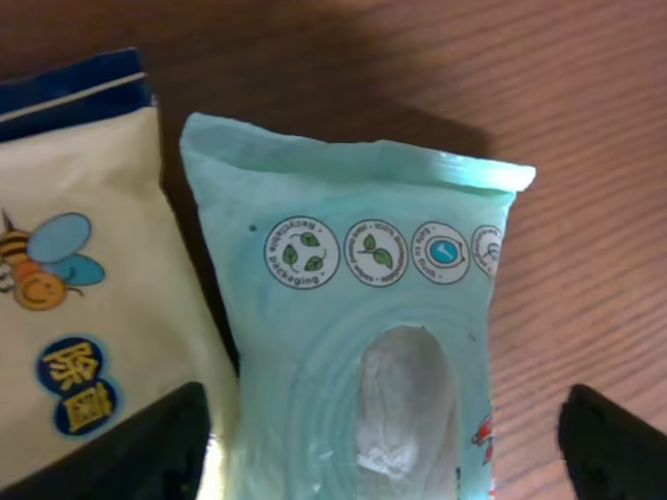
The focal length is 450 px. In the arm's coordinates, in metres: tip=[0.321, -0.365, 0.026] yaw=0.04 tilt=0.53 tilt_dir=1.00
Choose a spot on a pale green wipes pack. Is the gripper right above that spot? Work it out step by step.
Pale green wipes pack: pixel (353, 228)
Going straight down, the gripper lands at: (378, 410)
Offset right in the image ~ -0.005 m
Offset up in the image ~ 0.038 m
Image right, in the arm's axes = (cos(yaw), sin(yaw)) = (cos(0.04), sin(0.04)) = (0.999, 0.040)
Image up, in the arm's axes = (-sin(yaw), cos(yaw)) = (-0.040, 0.999)
Move = offset right * image right + offset up * image up = -0.005 * (0.999, 0.040) + 0.038 * (-0.040, 0.999) = (-0.007, 0.038) m
Target = tip + move = (0.321, -0.365) + (-0.007, 0.038) = (0.314, -0.327) m
Length of the move = sqrt((-0.007)**2 + 0.038**2) = 0.039 m
Lined up (within 0.02 m)? 0.039 >= 0.02, so no
